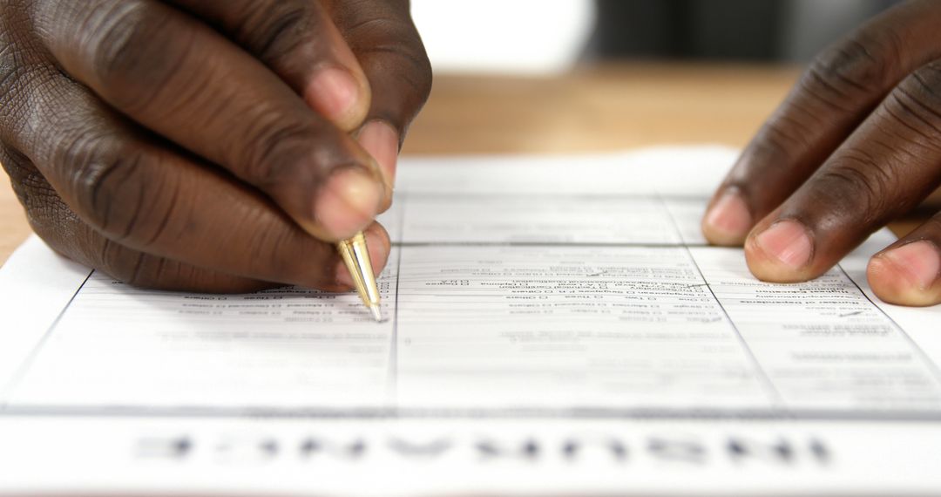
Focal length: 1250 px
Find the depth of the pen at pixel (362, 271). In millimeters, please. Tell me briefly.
That's 314 mm.
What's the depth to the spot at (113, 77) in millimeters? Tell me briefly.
I'd say 289 mm.
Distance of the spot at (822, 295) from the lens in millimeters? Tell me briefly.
Around 330 mm.
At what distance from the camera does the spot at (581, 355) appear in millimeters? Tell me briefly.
Close to 295 mm.
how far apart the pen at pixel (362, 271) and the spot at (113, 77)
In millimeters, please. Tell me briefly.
The distance is about 76 mm.
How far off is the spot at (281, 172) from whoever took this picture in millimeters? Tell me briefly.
293 mm, roughly.
